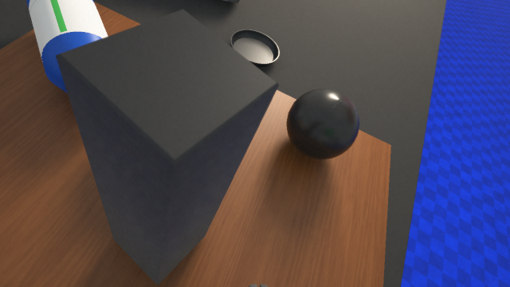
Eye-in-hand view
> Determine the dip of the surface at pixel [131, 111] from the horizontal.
0°
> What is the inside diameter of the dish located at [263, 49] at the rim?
2.3 inches
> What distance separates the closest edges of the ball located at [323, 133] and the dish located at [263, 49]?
3.0 inches
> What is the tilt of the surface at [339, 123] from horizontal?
36°
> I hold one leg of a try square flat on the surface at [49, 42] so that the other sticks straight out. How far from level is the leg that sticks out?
46°
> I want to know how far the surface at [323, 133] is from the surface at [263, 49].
6.8 inches
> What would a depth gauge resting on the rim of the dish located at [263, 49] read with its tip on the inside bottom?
0.3 inches
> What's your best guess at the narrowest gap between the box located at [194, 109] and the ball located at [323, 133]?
4.3 inches
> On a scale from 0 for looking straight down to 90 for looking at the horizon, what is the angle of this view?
38°
